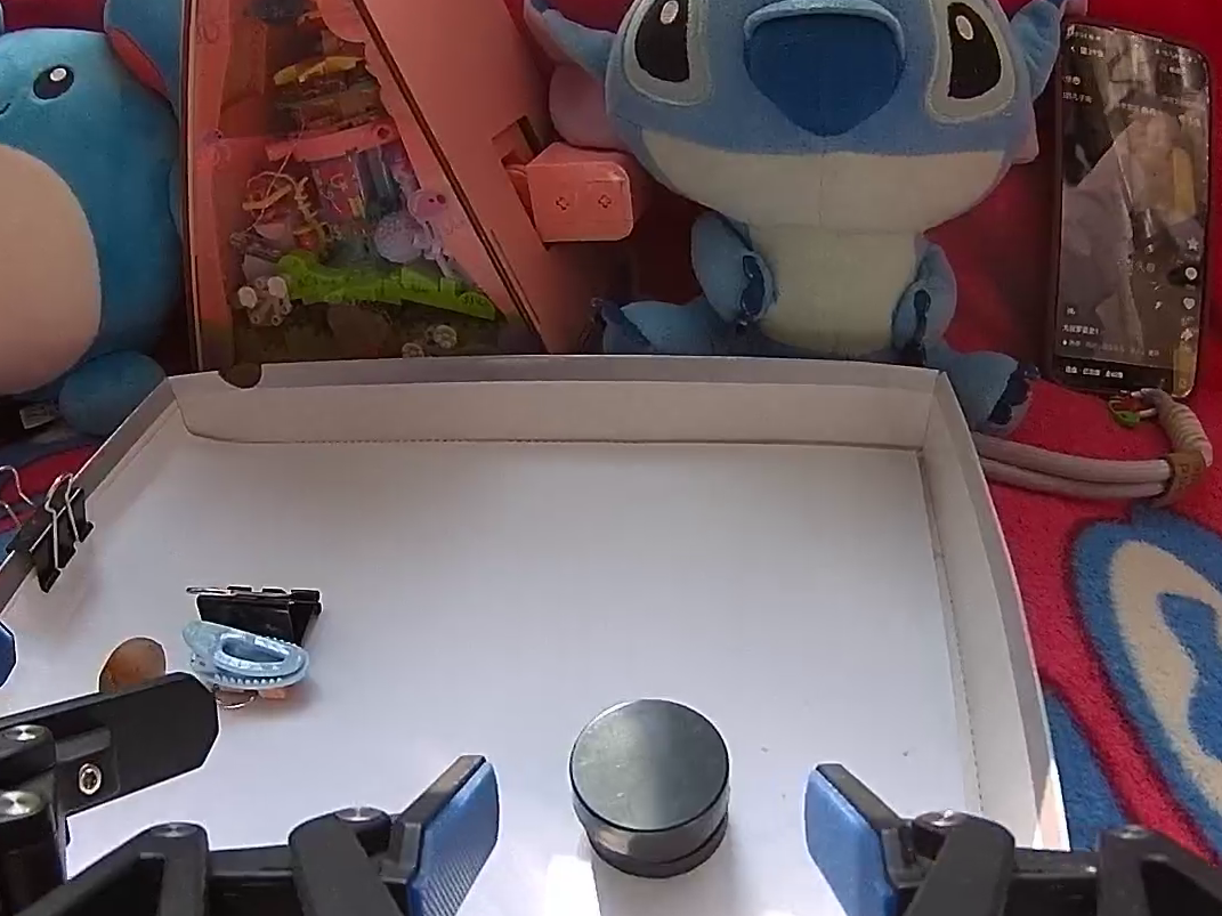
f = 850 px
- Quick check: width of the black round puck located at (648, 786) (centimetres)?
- 3.2 cm.
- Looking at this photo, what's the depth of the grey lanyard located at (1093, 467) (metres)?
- 0.261 m.
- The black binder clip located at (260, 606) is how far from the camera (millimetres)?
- 225 mm.
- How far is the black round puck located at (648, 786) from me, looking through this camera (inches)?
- 6.6 in.
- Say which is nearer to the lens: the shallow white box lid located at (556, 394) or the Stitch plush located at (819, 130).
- The Stitch plush.
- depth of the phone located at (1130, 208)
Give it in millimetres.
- 296 mm.
